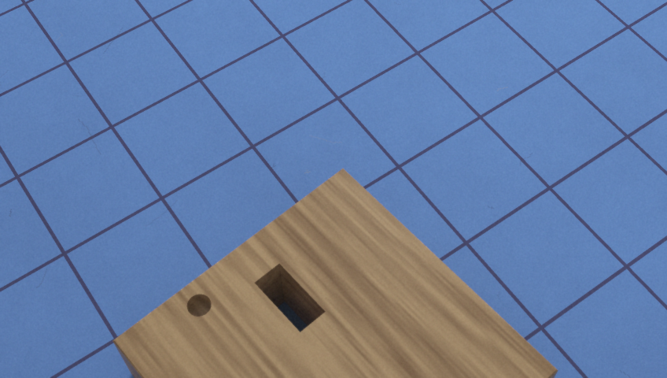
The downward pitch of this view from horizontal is 58°.
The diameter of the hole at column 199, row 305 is 9 mm.
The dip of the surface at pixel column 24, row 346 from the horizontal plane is 0°.
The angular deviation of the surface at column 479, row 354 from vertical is 90°.
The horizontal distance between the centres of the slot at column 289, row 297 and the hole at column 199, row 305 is 32 mm.
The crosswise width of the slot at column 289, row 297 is 12 mm.
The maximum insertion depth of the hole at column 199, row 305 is 5 mm.
